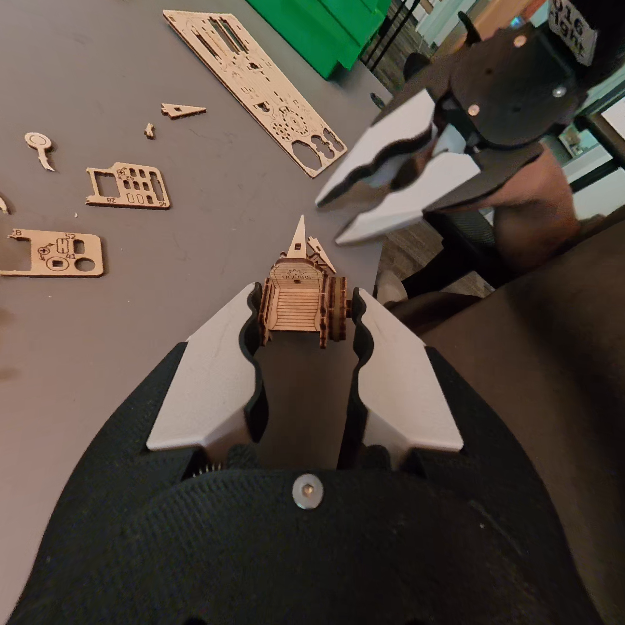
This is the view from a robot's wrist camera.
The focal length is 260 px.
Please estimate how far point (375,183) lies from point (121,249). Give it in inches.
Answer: 7.8 in
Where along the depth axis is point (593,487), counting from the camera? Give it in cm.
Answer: 13.7 cm
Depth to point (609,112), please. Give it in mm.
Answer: 494 mm
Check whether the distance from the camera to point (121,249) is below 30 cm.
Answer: yes
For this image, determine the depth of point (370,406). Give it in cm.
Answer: 7.1 cm
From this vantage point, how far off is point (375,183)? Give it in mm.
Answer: 231 mm
